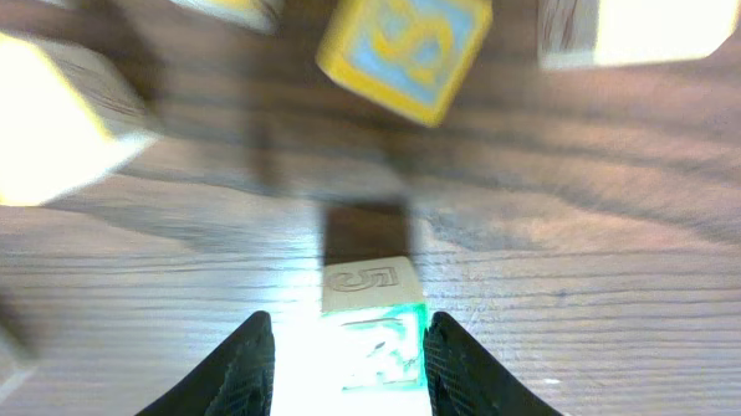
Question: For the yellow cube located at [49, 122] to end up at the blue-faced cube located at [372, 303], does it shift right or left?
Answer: Right.

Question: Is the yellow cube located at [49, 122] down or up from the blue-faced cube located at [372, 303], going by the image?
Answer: Up.

